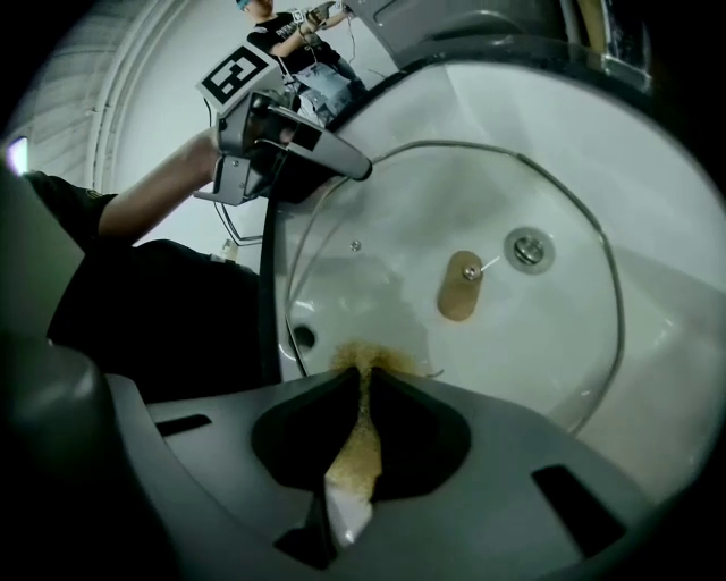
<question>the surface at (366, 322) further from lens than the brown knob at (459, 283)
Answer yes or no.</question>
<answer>Yes</answer>
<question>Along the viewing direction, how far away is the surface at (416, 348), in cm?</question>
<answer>Around 15.1 cm.</answer>
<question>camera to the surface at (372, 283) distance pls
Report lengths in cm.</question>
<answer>The depth is 18.1 cm.</answer>
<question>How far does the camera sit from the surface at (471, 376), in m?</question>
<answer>It's roughly 0.133 m from the lens.</answer>
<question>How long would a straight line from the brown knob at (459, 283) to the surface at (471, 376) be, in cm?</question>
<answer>It comes to 8.6 cm.</answer>
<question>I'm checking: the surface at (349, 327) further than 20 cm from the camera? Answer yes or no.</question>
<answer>No</answer>
